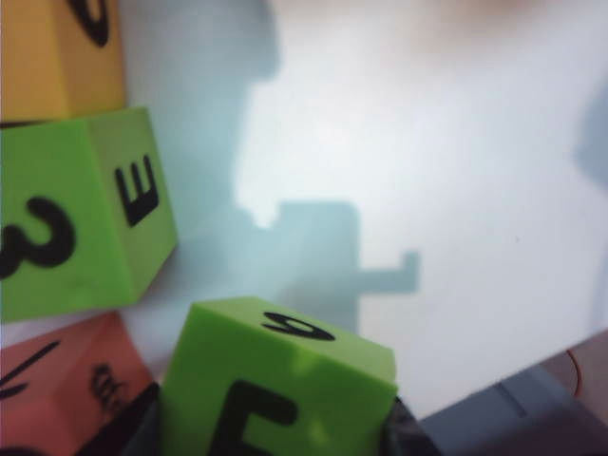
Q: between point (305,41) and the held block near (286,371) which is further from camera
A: Point (305,41).
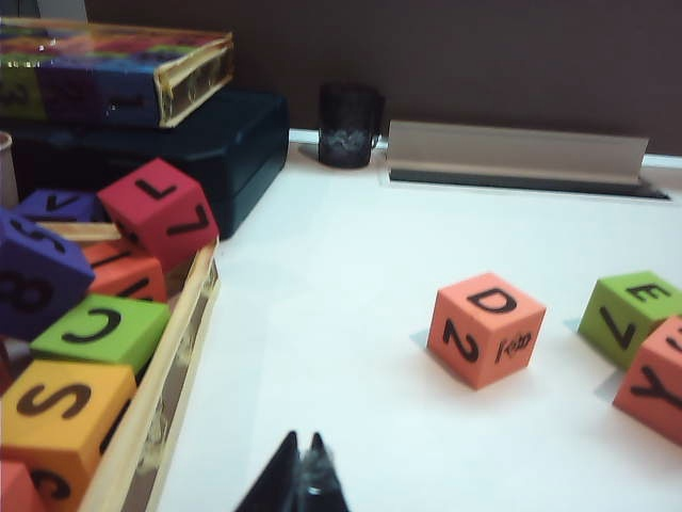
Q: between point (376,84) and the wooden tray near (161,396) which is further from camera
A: Point (376,84).
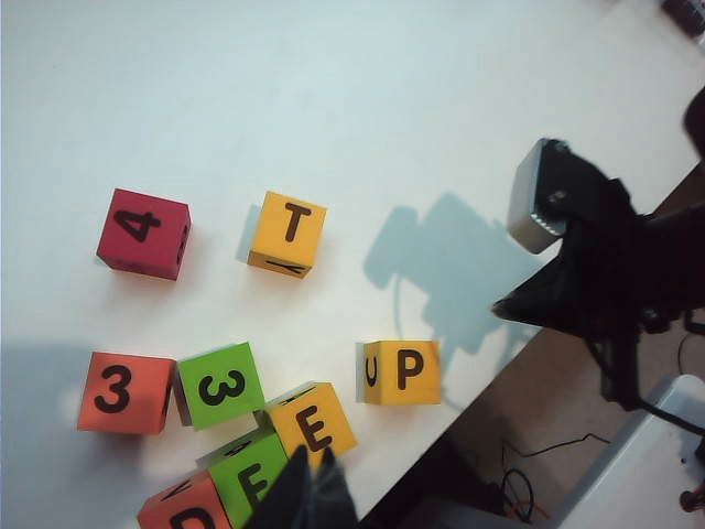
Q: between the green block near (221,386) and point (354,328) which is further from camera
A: Point (354,328).
